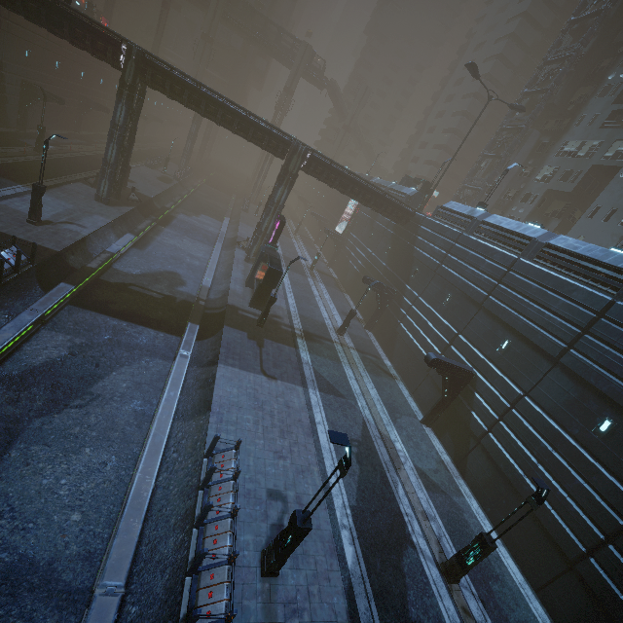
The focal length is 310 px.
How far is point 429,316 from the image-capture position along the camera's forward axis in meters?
24.6

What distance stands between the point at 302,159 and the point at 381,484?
25.7 metres

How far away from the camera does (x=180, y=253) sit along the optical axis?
28547mm

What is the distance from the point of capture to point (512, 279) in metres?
19.2

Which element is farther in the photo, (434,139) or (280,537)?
(434,139)

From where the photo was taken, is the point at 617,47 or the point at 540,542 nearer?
the point at 540,542

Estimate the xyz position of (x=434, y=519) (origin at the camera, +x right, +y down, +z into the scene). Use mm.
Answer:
(5642, 9523, 14273)

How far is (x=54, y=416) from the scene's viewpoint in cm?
1136

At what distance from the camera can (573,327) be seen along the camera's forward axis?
15375mm

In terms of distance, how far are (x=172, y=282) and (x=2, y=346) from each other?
39.8ft

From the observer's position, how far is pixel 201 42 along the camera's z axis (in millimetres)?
56812

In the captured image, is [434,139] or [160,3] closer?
[434,139]

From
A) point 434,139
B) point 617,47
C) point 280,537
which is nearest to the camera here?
point 280,537

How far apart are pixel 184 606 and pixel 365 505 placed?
7.63 m

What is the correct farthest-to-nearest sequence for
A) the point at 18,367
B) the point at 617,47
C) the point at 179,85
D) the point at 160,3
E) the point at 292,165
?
the point at 160,3
the point at 617,47
the point at 292,165
the point at 179,85
the point at 18,367

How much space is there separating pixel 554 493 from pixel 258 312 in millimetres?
19294

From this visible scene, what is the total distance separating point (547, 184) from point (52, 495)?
47880 millimetres

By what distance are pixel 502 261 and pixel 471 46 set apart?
65.0m

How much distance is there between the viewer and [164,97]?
76.2m

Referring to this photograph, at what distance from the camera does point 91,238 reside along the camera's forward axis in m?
21.8

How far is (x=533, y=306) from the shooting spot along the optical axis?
57.3ft

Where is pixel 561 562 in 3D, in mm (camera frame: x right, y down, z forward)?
(10414, 10455, 12992)

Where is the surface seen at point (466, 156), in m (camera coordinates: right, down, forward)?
(29.11, -29.11, 58.41)
